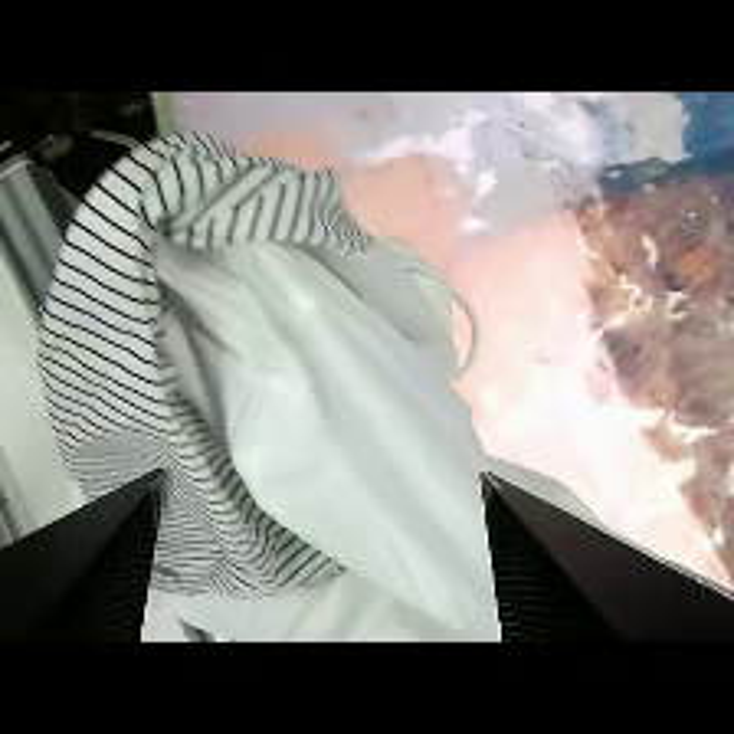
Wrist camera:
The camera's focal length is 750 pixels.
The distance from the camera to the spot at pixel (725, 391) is 407 mm.
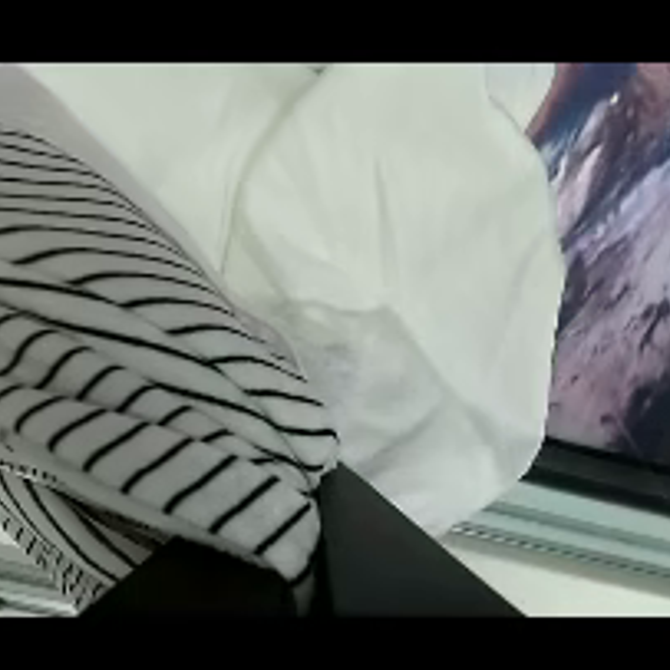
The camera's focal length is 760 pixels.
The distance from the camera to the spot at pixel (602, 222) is 322 mm.
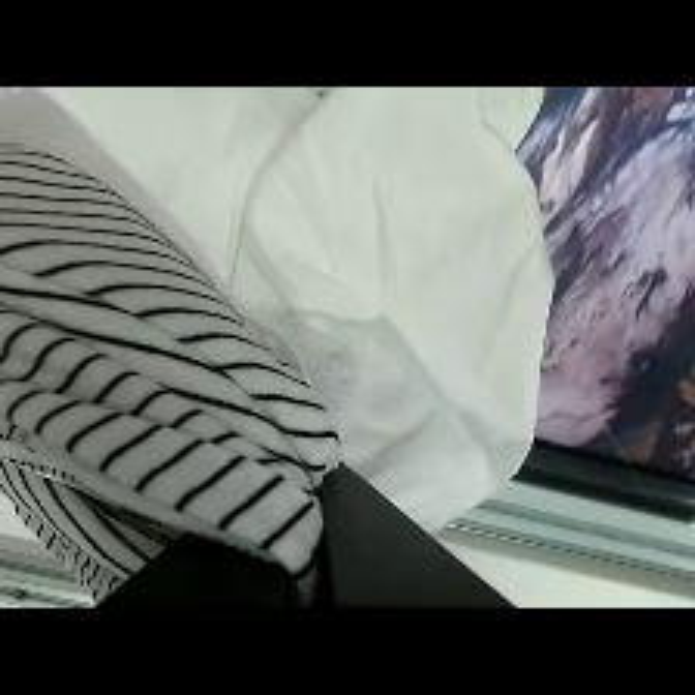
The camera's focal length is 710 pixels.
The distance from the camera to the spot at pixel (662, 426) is 362 mm.
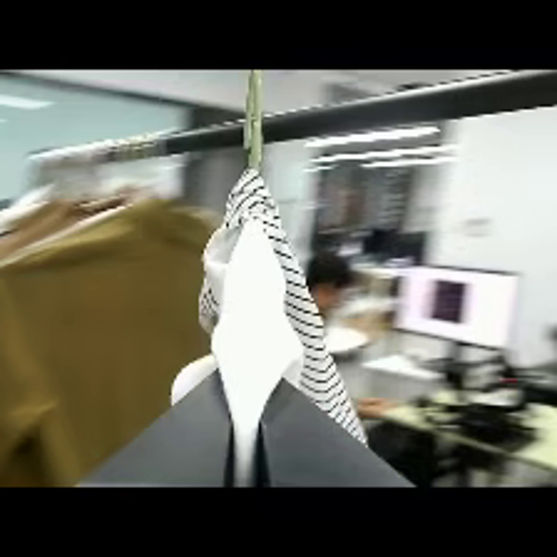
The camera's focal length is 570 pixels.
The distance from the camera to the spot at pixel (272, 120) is 596 mm.
